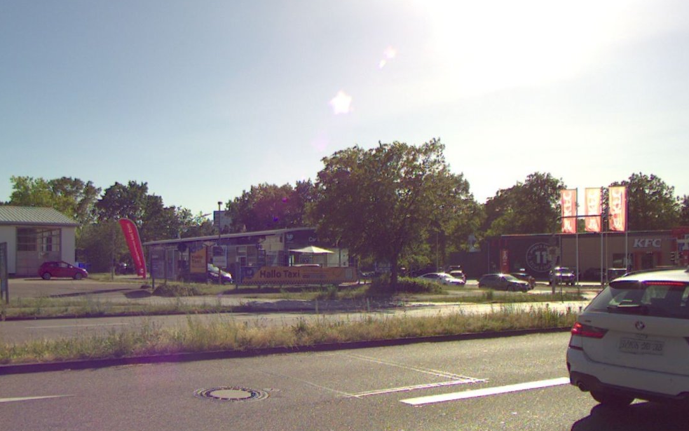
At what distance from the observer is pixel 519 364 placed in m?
9.43

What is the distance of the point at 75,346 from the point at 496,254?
6492 cm

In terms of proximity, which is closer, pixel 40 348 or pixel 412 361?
pixel 40 348

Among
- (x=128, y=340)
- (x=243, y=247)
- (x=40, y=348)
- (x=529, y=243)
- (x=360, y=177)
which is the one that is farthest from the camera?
(x=529, y=243)

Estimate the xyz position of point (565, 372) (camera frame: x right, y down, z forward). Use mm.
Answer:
(2108, 1479, 6413)

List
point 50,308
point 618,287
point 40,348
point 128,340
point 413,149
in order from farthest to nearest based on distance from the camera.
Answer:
1. point 413,149
2. point 50,308
3. point 128,340
4. point 40,348
5. point 618,287

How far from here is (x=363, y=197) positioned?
112 feet

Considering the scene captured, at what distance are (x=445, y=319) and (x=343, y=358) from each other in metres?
4.25

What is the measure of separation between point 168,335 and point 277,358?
174 centimetres

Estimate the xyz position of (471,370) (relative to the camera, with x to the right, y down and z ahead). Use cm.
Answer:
(166, 199, 860)

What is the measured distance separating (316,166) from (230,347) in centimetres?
2587

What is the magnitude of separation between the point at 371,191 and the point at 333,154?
2894 mm

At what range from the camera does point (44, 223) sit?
5290cm

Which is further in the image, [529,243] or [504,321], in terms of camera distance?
[529,243]

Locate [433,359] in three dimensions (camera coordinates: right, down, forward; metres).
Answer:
(1.28, 2.06, 9.51)

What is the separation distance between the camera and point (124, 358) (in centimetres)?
836

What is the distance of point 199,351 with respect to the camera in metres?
9.11

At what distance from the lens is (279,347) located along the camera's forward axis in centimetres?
1003

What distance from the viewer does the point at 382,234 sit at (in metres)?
33.7

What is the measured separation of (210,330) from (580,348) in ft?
18.2

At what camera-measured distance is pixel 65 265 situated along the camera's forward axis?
4796 centimetres

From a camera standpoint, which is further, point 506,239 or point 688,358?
point 506,239

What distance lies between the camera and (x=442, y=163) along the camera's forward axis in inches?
1441
